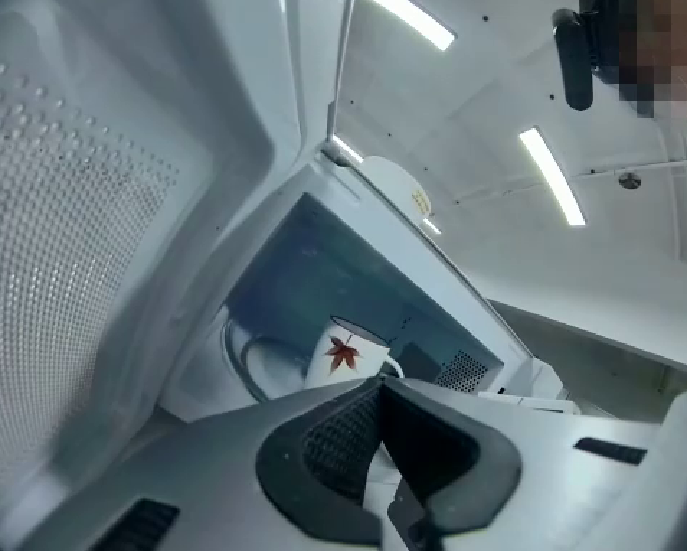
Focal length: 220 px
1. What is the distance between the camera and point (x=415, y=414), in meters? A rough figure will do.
0.07 m or so.
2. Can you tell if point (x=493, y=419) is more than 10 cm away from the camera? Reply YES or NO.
NO
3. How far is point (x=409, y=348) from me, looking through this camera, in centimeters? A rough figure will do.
The camera is 37 cm from point (x=409, y=348).
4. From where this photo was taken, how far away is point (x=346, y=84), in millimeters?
Close to 3427 mm.
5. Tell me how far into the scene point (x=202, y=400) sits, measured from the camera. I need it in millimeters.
Roughly 156 mm from the viewpoint.
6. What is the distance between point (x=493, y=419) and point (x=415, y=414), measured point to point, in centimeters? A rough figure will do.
Just about 3 cm.
